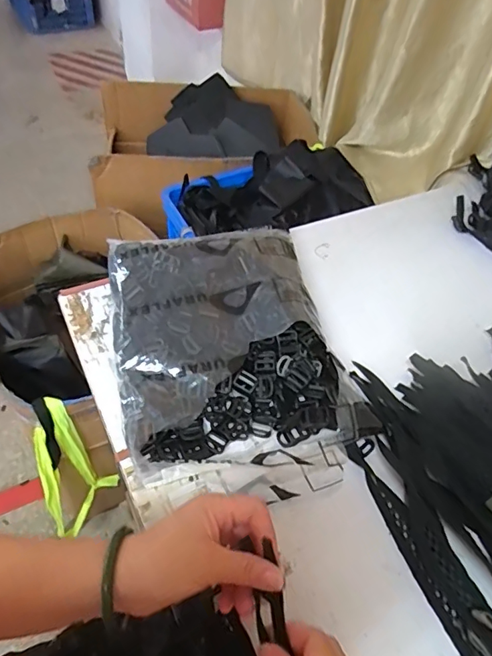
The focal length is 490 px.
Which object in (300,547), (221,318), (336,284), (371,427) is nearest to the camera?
(300,547)

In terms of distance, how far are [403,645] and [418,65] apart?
39.79 inches

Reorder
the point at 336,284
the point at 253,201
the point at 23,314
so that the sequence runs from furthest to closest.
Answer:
the point at 253,201 → the point at 23,314 → the point at 336,284

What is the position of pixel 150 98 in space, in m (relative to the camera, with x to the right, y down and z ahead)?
(-0.275, -0.661, 1.413)

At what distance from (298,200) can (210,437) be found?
2.204ft

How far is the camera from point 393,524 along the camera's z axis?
497 millimetres

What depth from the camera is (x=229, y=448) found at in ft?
1.760

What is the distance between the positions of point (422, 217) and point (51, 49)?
7.870ft

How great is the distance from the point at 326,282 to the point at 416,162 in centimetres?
58.7

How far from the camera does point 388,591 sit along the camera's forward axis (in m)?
0.464

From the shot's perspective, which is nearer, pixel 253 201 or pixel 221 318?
pixel 221 318

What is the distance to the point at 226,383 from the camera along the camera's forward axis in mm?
565

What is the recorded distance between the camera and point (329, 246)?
2.567ft

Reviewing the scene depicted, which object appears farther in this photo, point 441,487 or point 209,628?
point 441,487

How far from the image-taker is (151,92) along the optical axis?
1.402 m

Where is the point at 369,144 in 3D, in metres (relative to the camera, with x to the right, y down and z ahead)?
(0.288, -0.427, 1.138)

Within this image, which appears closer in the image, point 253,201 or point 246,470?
point 246,470

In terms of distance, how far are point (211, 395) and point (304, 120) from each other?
1.184m

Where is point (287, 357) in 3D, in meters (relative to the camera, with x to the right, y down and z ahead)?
(0.050, 0.035, 0.587)

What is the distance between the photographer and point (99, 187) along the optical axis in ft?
4.004

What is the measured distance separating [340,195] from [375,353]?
25.09 inches

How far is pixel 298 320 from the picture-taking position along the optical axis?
1.965 ft

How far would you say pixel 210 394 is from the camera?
554 millimetres
